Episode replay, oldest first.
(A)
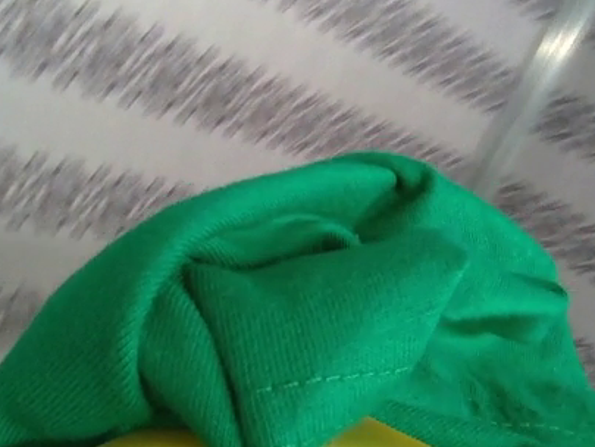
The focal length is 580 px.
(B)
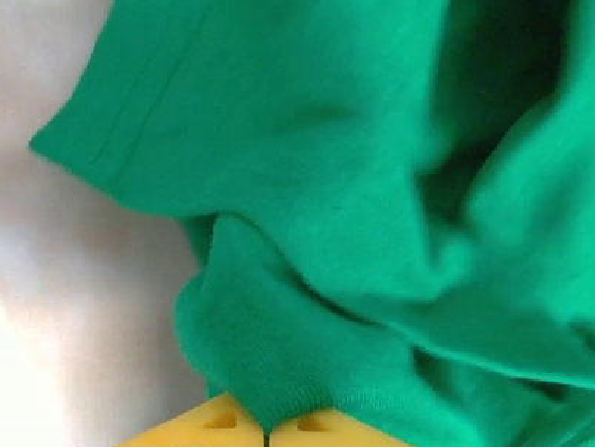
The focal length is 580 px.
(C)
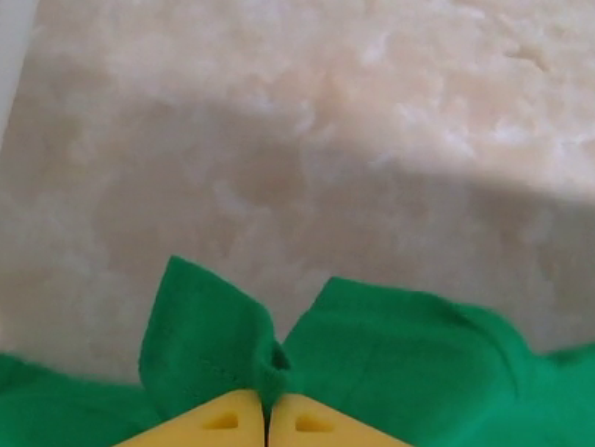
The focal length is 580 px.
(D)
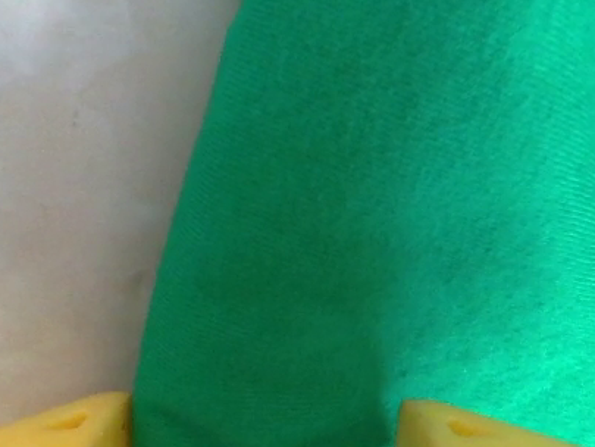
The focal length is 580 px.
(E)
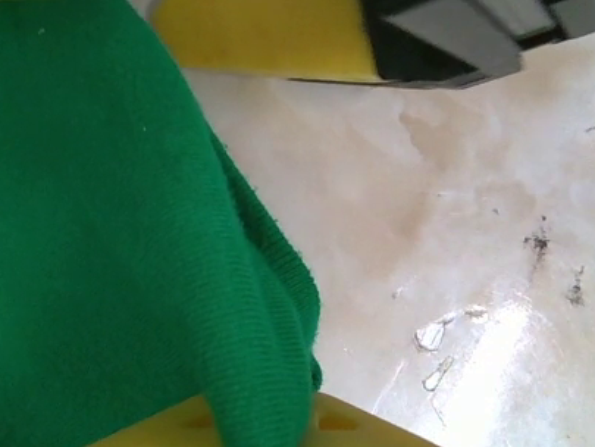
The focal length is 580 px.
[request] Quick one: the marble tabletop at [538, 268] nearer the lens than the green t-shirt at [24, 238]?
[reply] No
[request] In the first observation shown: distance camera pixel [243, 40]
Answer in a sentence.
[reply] I'd say 54.2 centimetres.
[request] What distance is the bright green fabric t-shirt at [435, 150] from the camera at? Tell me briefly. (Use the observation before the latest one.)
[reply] Roughly 9.7 centimetres.
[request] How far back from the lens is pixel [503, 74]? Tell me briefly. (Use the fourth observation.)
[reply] About 9.9 centimetres.
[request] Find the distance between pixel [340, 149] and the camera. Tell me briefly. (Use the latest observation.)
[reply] About 15.9 centimetres from the camera.
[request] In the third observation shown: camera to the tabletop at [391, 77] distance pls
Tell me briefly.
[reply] 33.5 centimetres.
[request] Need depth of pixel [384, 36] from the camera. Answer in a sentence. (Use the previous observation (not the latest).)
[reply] The camera is 9.0 centimetres from pixel [384, 36].
